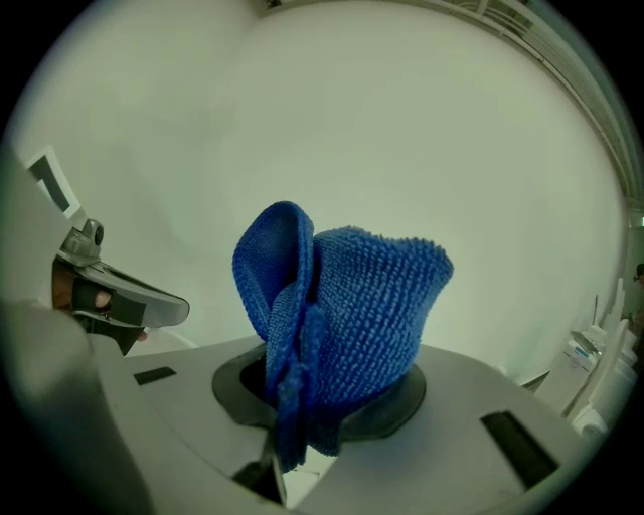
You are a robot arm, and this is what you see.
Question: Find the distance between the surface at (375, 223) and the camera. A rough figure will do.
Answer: 15 in

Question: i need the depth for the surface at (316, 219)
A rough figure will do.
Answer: 15 in

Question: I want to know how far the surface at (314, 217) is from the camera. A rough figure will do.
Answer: 15 in

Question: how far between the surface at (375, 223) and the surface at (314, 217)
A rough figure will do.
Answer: 6 in

